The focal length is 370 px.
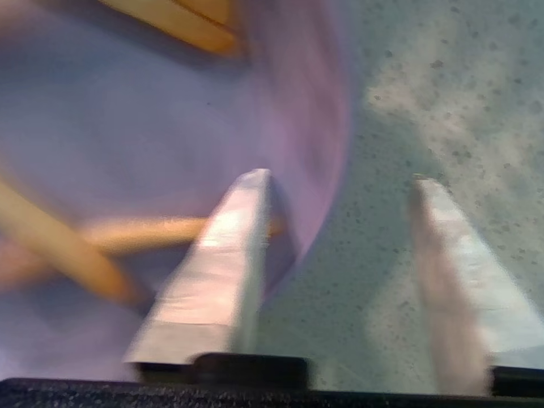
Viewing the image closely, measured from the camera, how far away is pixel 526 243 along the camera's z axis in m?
0.151

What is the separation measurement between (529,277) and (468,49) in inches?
4.13

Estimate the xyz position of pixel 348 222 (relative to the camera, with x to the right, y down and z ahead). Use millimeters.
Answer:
(41, 10, 189)

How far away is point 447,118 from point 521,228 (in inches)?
2.32

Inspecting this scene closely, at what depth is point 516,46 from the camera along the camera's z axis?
0.122m

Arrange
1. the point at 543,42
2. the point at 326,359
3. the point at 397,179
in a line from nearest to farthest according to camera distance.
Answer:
the point at 543,42, the point at 397,179, the point at 326,359

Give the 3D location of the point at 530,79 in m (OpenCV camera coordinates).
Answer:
(0.094, -0.046, 0.125)

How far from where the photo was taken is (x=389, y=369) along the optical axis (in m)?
0.226

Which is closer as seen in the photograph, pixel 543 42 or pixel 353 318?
pixel 543 42

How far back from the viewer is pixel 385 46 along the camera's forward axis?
0.467 ft

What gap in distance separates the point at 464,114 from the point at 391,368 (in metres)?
0.164

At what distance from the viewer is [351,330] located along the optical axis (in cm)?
22.5

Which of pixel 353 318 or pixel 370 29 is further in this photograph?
pixel 353 318

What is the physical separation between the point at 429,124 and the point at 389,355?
0.481 ft

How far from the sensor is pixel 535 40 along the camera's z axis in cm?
11.9

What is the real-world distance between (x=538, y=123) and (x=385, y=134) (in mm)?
58

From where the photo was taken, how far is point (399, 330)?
208 millimetres

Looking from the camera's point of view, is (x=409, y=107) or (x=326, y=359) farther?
(x=326, y=359)

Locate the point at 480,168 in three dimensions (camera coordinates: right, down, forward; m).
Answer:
(0.088, -0.015, 0.147)

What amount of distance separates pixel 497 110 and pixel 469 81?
0.016 meters

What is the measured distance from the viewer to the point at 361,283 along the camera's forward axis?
0.205 metres

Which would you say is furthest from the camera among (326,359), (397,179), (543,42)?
(326,359)

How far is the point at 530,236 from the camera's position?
0.488 ft
